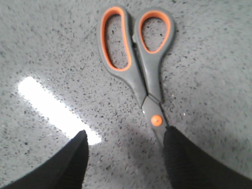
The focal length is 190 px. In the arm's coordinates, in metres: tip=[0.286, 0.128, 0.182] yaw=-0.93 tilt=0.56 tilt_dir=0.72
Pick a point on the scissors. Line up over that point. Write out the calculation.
Scissors: pixel (151, 68)
Going straight down, the gripper lands at: (131, 137)
Error right in the picture ≈ 0.021 m
Error up in the picture ≈ 0.064 m
Picture right, in the arm's axes = (cos(yaw), sin(yaw)) = (cos(-0.93), sin(-0.93)) = (0.598, -0.802)
Picture up, in the arm's axes = (-sin(yaw), cos(yaw)) = (0.802, 0.598)
Move = error right × picture right + error up × picture up = 0.021 × (0.598, -0.802) + 0.064 × (0.802, 0.598) = (0.064, 0.021) m
Target = tip + move = (0.286, 0.128) + (0.064, 0.021) = (0.350, 0.149) m
Distance to move = √(0.064² + 0.021²) = 0.067 m
Already lined up (within 0.02 m)? 0.067 ≥ 0.02, so no
